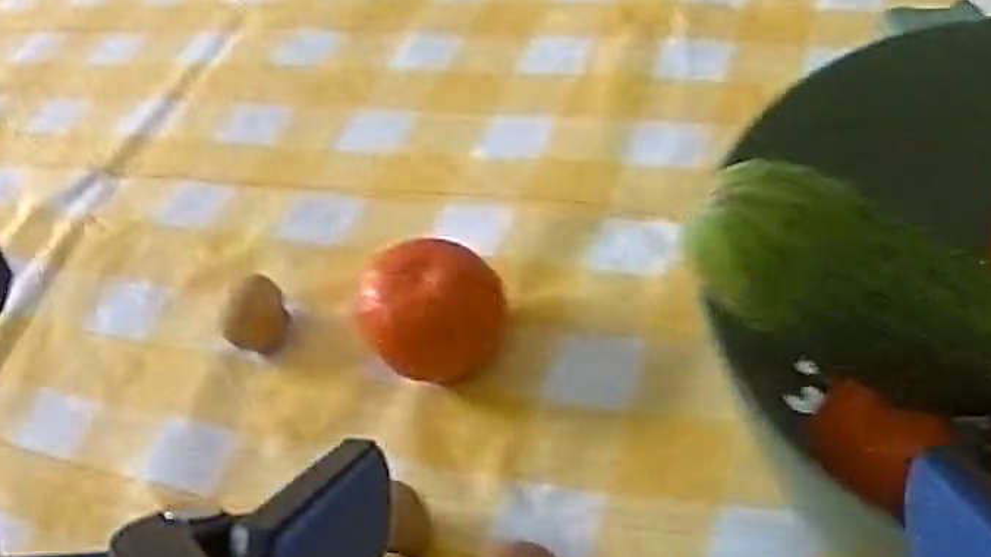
After rotating the photo 90 degrees counterclockwise, is the orange at 428,296 higher or lower than the cucumber?
Lower
After mirroring the image top-to-bottom, is the cucumber on the right or left side?
Right
Relative to the green bowl at 965,117, is steering to the left a move away from or toward it?
Away from
Were the two exactly the same model, which would appear bigger in this gripper's view, the cucumber or the orange at 428,296?
The cucumber
Pushing it away from the image centre, which direction does the green bowl at 965,117 go: left or right?
Right
